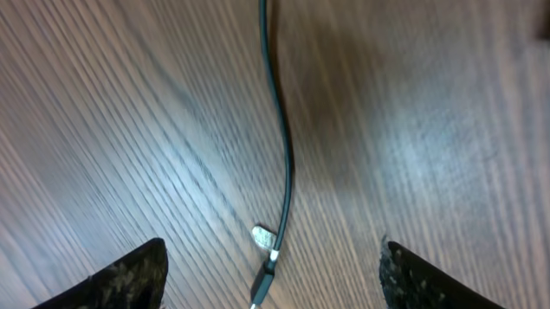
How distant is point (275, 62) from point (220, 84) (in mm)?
29

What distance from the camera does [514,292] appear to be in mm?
152

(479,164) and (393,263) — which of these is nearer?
(393,263)

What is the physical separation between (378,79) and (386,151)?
0.04 metres

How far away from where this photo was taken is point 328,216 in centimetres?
15.5

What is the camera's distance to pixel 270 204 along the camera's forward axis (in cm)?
15.8

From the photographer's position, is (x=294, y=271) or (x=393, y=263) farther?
(x=294, y=271)

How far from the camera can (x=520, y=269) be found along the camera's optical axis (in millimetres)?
148

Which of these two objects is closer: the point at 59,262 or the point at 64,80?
the point at 64,80

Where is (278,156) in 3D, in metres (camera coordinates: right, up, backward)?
(0.002, -0.001, -0.148)

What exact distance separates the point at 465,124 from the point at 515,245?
0.07m

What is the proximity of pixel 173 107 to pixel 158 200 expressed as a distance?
59 millimetres

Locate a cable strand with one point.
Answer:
[287, 156]

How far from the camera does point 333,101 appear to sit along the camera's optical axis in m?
0.13

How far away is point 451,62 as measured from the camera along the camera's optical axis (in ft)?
0.40

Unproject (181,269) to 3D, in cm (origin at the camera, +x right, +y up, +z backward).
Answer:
(-6.1, -7.6, -18.4)

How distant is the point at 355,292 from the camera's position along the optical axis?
6.65 inches

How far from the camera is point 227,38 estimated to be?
13.2cm
